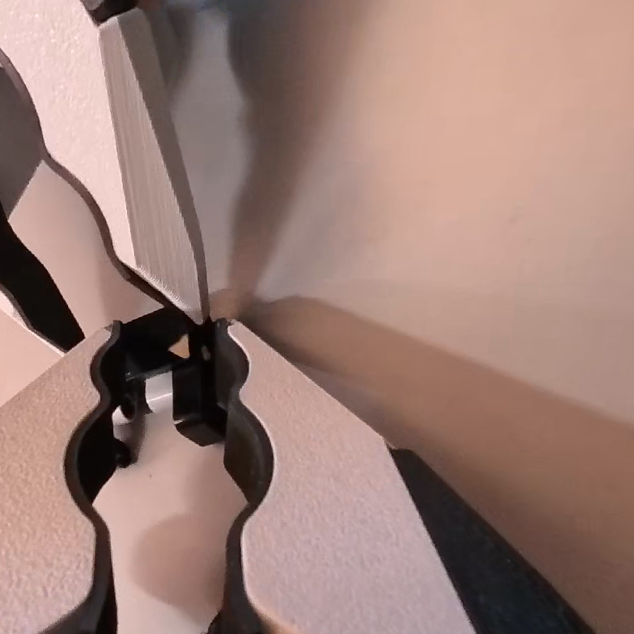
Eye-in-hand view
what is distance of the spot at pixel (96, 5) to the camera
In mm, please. Somewhere near 100 millimeters.
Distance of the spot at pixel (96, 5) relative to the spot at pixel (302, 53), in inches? approx 2.9 inches
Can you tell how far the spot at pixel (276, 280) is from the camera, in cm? I'd say 15.2 centimeters.
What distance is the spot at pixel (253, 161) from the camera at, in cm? It's 16.2 centimeters away.
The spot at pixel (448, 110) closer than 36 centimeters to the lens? Yes.
